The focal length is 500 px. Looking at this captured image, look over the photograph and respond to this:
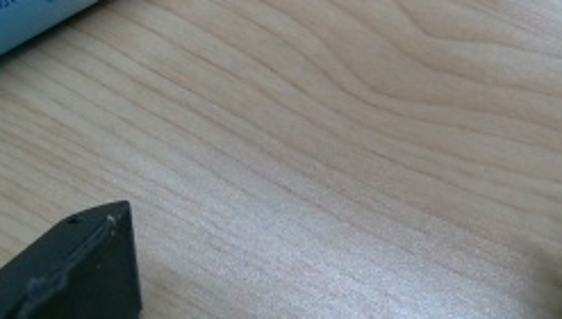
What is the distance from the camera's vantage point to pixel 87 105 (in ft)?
0.424

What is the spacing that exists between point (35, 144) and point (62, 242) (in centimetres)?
6.0

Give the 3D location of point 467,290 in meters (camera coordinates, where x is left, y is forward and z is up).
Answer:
(-0.039, 0.099, -0.027)

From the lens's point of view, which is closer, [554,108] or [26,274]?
[26,274]

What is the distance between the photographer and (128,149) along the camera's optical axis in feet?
0.400

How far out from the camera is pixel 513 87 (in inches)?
4.91

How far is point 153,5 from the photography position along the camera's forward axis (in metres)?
0.146

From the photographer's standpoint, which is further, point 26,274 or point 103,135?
point 103,135

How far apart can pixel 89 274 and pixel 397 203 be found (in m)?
0.066

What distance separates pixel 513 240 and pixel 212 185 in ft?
0.224

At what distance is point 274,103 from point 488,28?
0.063 m

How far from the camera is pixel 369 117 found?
0.122 metres

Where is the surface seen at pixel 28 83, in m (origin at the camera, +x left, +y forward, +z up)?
(0.066, 0.134, 0.020)

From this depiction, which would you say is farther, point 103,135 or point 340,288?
point 103,135

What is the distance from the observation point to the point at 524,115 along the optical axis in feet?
0.394

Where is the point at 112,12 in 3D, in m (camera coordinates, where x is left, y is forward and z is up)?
(0.047, 0.145, 0.041)

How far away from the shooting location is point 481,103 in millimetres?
123

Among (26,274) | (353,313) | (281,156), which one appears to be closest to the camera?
(26,274)

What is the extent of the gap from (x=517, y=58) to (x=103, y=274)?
0.114m

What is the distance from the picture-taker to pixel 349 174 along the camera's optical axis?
0.115m

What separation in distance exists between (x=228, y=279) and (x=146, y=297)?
0.68 inches

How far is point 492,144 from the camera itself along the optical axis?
4.58 inches

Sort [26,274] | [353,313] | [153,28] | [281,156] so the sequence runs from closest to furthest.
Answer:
[26,274]
[353,313]
[281,156]
[153,28]
